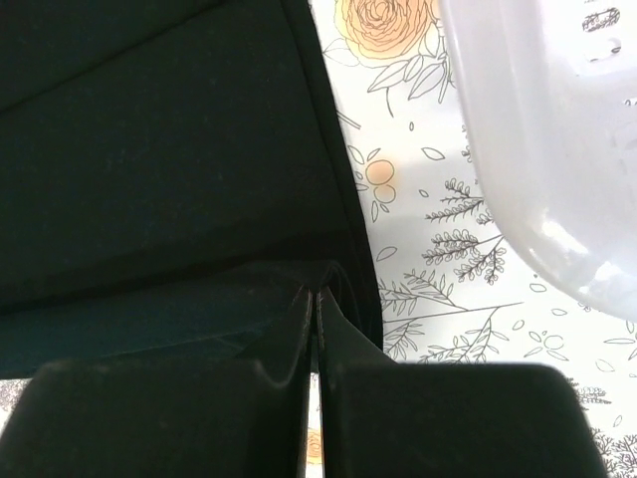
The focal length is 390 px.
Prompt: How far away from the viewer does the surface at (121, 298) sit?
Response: approx. 238 mm

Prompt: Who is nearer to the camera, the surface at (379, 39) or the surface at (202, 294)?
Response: the surface at (379, 39)

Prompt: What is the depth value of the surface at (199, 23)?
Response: approx. 173 mm

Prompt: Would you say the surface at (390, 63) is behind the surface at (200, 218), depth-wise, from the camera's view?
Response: no

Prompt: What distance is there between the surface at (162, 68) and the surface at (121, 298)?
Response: approx. 137 mm

